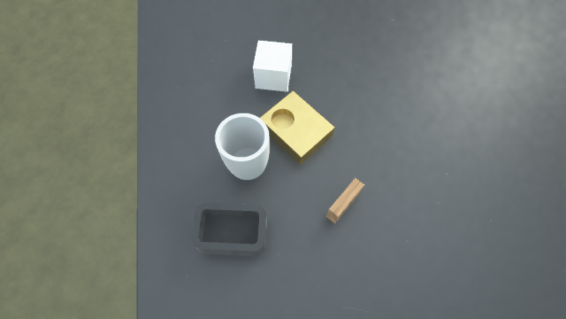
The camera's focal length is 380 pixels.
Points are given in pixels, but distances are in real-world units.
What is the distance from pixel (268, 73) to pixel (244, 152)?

0.11 m

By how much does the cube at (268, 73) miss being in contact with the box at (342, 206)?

0.17 m

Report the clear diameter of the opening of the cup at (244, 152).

0.05 m

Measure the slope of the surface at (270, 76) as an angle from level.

90°

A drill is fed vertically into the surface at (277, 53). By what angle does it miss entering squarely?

0°

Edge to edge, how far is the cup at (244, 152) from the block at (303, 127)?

0.02 m

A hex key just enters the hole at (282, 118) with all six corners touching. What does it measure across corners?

0.03 m

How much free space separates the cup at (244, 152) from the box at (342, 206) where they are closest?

0.09 m

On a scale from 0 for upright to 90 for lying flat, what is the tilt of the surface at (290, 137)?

89°

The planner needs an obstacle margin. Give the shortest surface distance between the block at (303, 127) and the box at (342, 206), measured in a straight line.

0.07 m

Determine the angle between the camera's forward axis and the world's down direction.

24°

